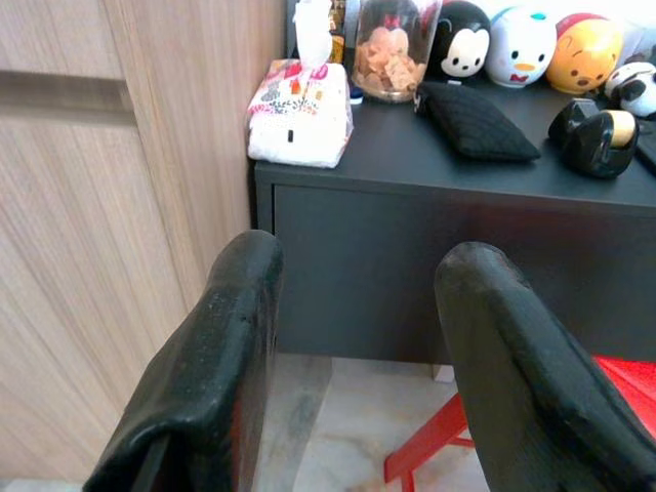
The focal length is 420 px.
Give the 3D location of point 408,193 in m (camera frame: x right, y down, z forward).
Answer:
(0.084, -0.055, 0.442)

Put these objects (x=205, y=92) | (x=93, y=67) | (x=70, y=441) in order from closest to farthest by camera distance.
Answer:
(x=93, y=67), (x=205, y=92), (x=70, y=441)

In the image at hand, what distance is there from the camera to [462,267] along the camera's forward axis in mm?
92

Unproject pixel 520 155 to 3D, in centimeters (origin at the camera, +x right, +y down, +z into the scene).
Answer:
(21.9, -10.3, 47.2)

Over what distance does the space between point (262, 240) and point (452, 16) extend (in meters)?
0.656

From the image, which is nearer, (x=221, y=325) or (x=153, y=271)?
(x=221, y=325)

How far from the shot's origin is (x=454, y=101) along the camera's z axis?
1.712 ft

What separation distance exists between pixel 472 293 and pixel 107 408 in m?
0.494

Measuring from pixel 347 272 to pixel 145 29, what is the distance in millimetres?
375

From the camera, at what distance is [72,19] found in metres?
0.182

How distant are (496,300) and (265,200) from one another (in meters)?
0.394

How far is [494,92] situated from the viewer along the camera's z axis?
63.8cm

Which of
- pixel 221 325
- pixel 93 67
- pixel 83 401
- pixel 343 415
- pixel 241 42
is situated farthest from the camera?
pixel 343 415

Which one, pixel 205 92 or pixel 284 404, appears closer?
pixel 205 92

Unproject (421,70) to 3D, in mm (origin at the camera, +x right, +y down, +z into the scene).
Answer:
(128, -242, 572)

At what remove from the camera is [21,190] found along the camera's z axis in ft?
0.822

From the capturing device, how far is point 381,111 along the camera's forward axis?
0.557m

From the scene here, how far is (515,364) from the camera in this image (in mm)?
64

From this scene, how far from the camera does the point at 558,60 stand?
25.72 inches

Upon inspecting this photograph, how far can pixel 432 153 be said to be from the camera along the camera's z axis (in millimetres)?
485

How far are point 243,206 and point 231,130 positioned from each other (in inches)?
3.56

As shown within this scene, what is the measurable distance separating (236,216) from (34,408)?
32.6 centimetres

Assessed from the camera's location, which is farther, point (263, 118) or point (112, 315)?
point (263, 118)
